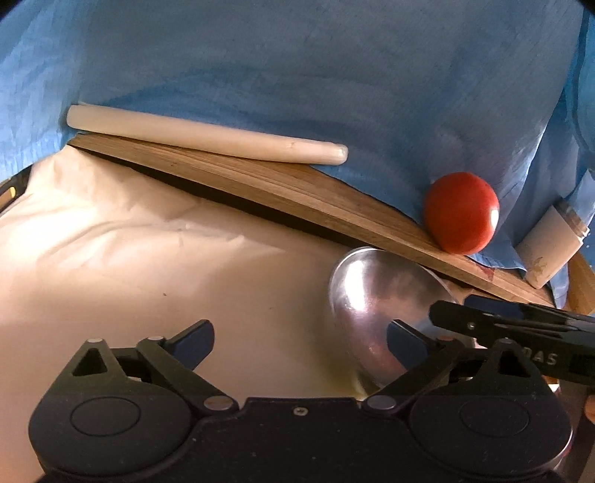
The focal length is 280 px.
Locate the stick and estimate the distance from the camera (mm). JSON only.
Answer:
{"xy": [207, 133], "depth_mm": 178}

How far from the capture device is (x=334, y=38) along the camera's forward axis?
0.16 metres

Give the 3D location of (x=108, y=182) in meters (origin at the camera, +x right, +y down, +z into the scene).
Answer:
(-0.162, -0.062, 0.189)

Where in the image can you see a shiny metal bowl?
(375, 308)

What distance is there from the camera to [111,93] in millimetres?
152

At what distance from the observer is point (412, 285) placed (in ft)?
0.72

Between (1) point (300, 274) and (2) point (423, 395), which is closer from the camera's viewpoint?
(2) point (423, 395)

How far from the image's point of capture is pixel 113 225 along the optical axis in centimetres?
18.8

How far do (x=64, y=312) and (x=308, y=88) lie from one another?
0.24 m

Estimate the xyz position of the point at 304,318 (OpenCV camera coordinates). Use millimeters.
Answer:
(3, 45, 200)

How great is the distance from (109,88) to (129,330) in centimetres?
18.2

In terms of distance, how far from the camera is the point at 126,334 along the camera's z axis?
0.464 feet

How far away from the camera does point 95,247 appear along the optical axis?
0.17 metres

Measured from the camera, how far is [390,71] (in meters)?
0.18

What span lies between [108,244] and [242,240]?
110 millimetres

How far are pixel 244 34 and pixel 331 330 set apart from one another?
23.3 centimetres

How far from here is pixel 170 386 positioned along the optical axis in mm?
63

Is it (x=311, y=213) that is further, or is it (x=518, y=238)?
(x=518, y=238)

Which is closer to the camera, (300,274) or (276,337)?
(276,337)

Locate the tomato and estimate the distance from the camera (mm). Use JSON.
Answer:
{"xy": [461, 211], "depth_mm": 192}
